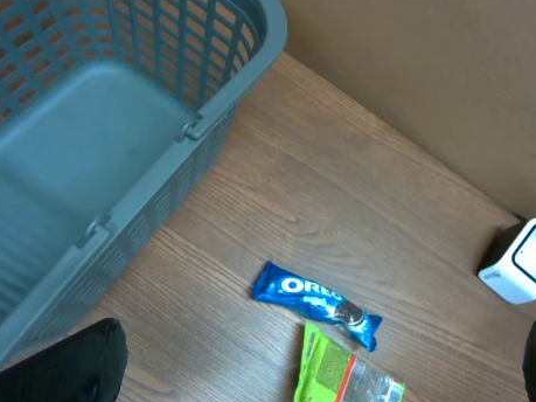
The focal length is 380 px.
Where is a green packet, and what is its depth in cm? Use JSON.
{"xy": [346, 388], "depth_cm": 50.0}
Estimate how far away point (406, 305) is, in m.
0.601
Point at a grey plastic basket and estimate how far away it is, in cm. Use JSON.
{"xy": [99, 82], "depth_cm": 53.8}
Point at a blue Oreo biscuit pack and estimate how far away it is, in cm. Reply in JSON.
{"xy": [284, 289], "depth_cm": 51.9}
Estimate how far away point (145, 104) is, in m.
0.548
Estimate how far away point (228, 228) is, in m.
0.555
